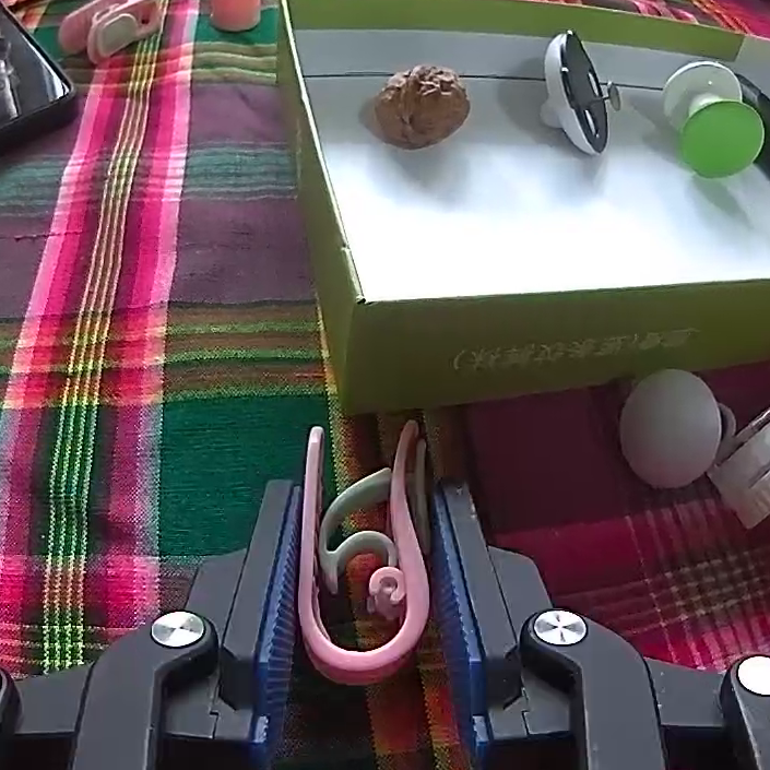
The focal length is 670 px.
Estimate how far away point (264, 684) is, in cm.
7.2
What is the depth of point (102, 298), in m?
0.161
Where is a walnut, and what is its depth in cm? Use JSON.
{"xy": [421, 106], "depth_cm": 19.2}
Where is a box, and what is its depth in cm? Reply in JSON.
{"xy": [487, 263], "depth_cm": 17.9}
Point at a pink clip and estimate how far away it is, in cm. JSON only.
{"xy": [233, 7], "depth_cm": 24.6}
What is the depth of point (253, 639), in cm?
7.6
